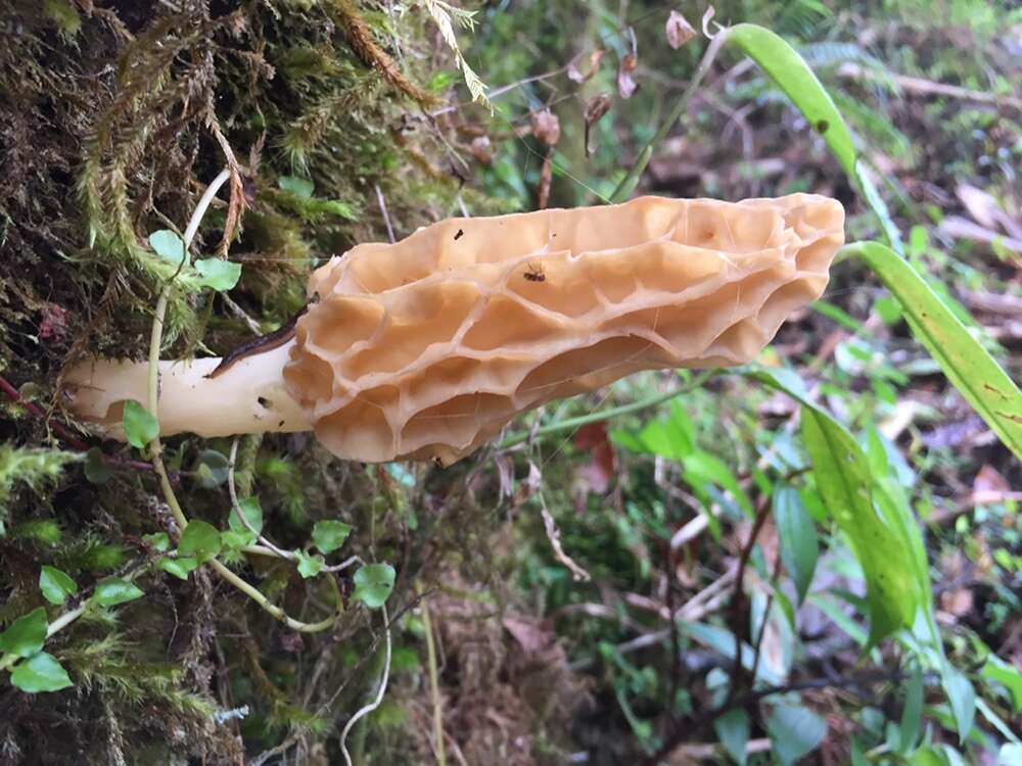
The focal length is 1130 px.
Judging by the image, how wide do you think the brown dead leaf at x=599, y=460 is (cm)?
1.3 cm
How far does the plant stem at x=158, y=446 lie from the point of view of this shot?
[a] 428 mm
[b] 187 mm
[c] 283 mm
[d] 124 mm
b
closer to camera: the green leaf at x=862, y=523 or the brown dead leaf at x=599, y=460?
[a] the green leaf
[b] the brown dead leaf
a
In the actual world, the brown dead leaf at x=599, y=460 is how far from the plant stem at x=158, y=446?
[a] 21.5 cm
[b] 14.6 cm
a
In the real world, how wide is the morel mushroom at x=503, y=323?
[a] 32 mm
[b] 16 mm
a
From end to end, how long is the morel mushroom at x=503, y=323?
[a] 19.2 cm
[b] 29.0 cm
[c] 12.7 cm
c
